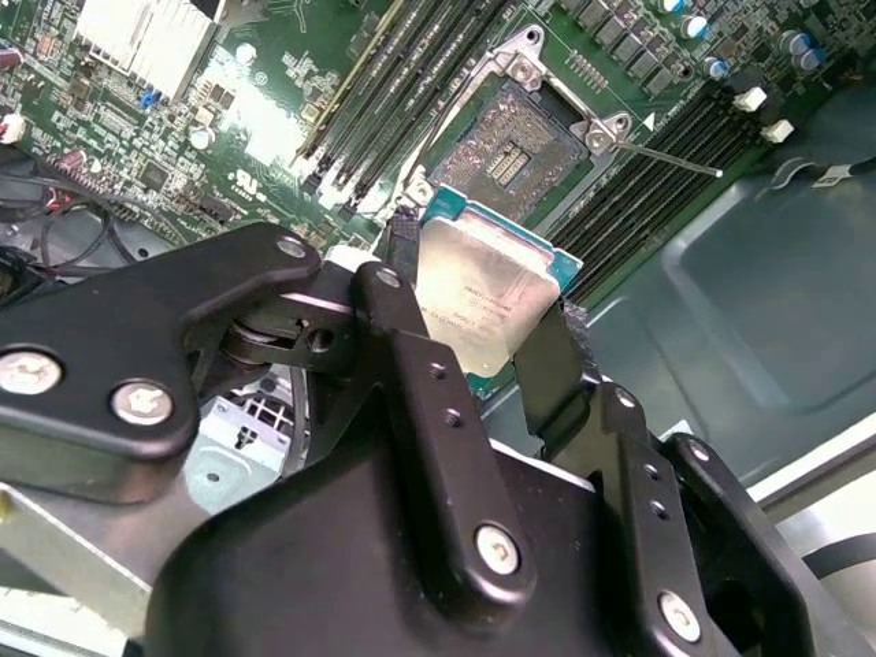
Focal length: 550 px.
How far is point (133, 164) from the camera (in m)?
0.263
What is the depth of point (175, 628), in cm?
5.0
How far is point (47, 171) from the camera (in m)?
0.263
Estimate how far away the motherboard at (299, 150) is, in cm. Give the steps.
Actual span ≈ 35.2 cm
Edge pixels: (26, 150), (767, 150)
Span in pixels = 767 - 26 = 741 px
Distance = focal length · actual span / span in pixels = 550 · 35.2 / 741 = 26.1 cm
